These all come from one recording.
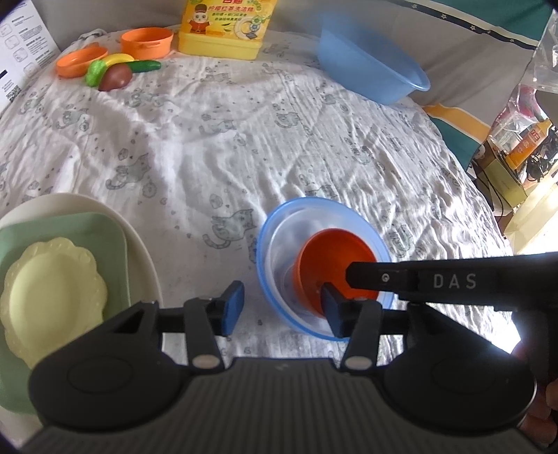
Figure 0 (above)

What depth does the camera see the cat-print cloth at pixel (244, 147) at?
26.4cm
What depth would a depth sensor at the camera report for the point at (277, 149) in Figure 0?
27.9cm
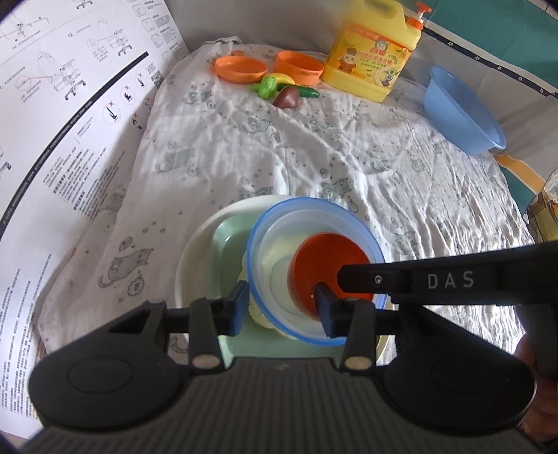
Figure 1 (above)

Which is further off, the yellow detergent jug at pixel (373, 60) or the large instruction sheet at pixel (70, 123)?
the yellow detergent jug
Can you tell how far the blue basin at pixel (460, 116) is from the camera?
42.0cm
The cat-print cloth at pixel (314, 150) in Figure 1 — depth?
32.8cm
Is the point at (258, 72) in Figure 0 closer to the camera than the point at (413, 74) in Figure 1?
yes
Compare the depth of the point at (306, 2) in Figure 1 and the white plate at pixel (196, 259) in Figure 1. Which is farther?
the point at (306, 2) in Figure 1
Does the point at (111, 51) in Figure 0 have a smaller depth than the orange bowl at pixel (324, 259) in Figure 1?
no
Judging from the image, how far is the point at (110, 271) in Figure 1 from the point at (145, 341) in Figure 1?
17.4cm
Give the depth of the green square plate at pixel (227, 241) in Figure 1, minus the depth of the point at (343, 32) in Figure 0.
-25.7cm
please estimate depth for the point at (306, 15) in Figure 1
45.4cm
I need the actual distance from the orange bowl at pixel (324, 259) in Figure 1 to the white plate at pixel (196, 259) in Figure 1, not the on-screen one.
10.5cm
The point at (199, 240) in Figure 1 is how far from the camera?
21.0cm
